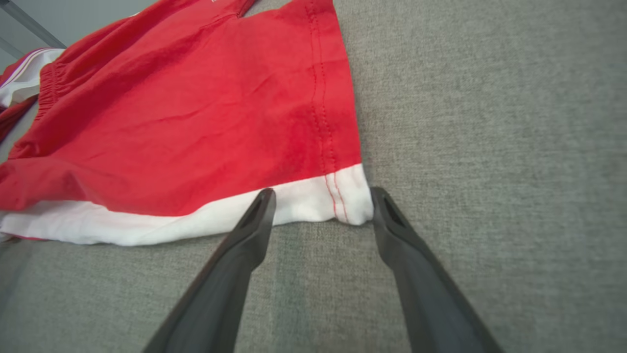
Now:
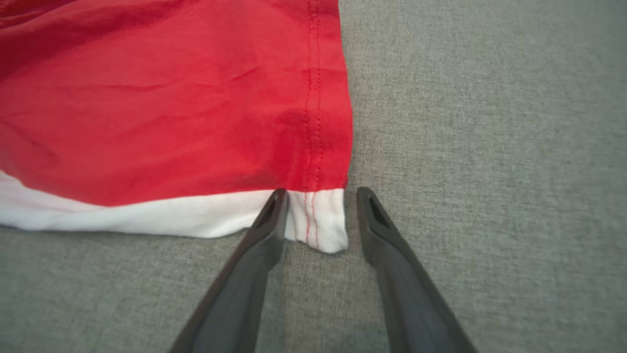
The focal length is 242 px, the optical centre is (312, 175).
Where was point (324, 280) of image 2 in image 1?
[354, 248]
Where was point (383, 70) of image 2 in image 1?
[386, 52]
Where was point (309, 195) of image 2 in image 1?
[330, 176]
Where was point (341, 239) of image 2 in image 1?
[367, 210]
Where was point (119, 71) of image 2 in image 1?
[163, 106]
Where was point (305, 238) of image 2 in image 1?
[334, 215]
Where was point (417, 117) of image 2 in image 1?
[423, 88]
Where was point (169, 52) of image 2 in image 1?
[199, 81]
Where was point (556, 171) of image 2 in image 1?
[575, 113]
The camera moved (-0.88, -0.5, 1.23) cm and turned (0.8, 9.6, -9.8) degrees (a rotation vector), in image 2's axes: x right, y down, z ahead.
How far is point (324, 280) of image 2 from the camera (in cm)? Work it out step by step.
Same point in image 1: (354, 248)
Lens distortion: small
Corrected for the turn = (354, 248) rotated by (-0.8, -9.6, 9.8) degrees = (300, 254)
Parallax in y = 254 - 280 = -26 px
Pixels from centre = 254 - 175 = 79 px
Depth = (focal length * move down - pixels from centre * move ahead) / parallax = (242 * (-0.5) - 79 * 1.23) / (-26) = (-121 - 97.17) / (-26) = -218.17 / (-26) = 8.4 cm
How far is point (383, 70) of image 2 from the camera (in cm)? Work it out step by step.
Same point in image 1: (386, 52)
Lens distortion: small
Corrected for the turn = (386, 52) rotated by (-0.8, -9.6, 9.8) degrees = (362, 72)
Parallax in x = 362 - 383 = -21 px
Pixels from centre = 362 - 312 = 50 px
Depth = (focal length * move right - pixels from centre * move ahead) / parallax = (242 * (-0.88) - 50 * 1.23) / (-21) = (-212.96 - 61.5) / (-21) = -274.46 / (-21) = 13.1 cm
